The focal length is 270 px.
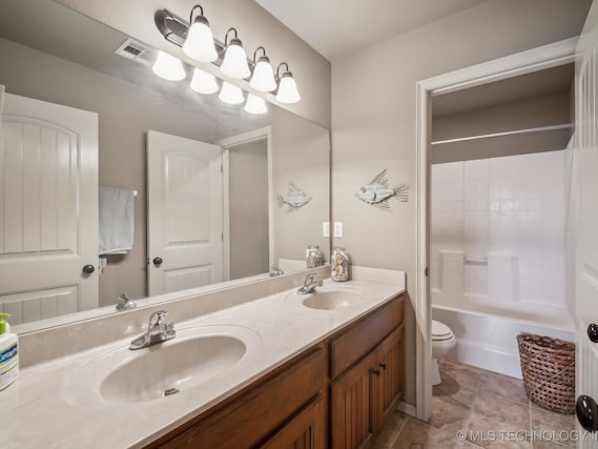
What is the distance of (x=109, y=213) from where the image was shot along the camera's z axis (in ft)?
3.26

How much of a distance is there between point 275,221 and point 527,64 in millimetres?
1540

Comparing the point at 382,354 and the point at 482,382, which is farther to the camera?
the point at 482,382

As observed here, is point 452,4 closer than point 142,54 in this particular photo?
No

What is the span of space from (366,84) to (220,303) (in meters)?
1.65

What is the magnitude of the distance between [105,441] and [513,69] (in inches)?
80.3

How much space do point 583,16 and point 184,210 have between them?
6.59 ft

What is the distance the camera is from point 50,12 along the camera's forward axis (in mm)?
868

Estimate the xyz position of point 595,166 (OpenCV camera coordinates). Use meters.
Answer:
(0.96, -0.19, 0.83)

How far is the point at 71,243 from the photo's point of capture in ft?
3.00

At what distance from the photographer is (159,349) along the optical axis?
91 centimetres

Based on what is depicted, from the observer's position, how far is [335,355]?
104 cm

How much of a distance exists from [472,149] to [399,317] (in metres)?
2.19

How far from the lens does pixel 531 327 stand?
2.02 m

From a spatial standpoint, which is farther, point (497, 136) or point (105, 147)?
point (497, 136)

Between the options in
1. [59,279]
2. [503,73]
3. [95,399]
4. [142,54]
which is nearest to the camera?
[95,399]

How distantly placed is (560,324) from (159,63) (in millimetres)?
3211

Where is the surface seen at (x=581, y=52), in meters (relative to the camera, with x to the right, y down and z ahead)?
(1.13, -0.69, 1.02)

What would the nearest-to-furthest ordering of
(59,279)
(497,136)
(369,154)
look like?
(59,279) < (369,154) < (497,136)

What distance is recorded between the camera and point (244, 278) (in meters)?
1.43

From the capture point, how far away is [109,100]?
993mm

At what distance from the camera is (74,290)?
36.2 inches

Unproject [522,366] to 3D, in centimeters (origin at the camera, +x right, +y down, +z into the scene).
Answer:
(159, 101, 183)
